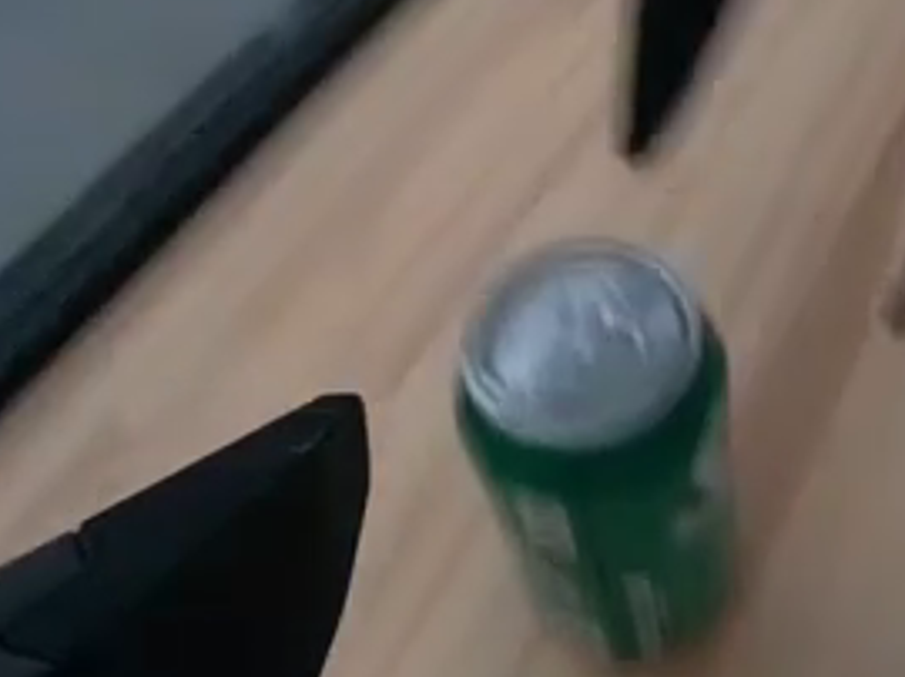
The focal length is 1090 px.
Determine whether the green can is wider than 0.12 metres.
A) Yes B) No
B)
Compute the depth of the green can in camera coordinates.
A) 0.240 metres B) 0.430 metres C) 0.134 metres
A)
